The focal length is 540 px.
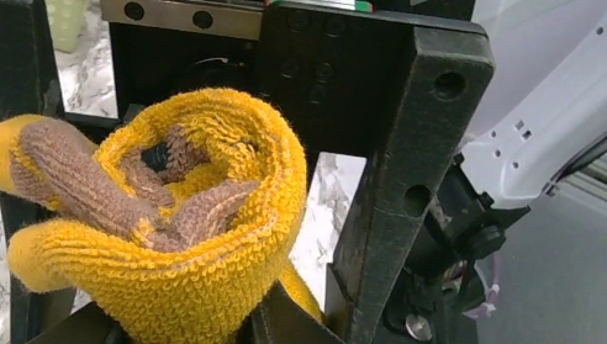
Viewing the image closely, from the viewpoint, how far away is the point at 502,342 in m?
0.605

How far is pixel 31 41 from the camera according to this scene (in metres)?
0.134

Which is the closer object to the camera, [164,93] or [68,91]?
[164,93]

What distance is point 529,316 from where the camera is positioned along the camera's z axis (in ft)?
2.155

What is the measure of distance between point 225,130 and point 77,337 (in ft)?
0.164

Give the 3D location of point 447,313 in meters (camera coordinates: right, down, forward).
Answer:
(0.150, 0.151, 0.587)

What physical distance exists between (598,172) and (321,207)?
1.981 ft

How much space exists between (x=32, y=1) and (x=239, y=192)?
3.15 inches

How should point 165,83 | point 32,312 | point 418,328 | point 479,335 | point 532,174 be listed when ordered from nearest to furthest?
point 32,312 < point 165,83 < point 532,174 < point 418,328 < point 479,335

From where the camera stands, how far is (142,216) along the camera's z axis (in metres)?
0.096

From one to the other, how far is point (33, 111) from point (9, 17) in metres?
0.026

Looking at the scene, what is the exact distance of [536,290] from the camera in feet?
2.273

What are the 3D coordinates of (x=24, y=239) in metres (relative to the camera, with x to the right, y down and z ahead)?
(-0.058, 0.014, 0.104)

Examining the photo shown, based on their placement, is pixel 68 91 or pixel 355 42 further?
pixel 68 91

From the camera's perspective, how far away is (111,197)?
0.099 m

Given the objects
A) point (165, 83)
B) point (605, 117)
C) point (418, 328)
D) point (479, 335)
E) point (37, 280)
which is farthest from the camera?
point (479, 335)

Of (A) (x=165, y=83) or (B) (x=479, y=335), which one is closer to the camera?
(A) (x=165, y=83)

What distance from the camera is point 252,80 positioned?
16.1 cm

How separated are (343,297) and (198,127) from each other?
0.080 m

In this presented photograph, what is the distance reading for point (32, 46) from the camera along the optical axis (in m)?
0.135

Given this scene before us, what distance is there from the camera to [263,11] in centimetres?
14.7

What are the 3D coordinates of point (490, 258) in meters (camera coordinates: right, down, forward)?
(0.225, 0.107, 0.691)

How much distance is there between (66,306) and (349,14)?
125 mm
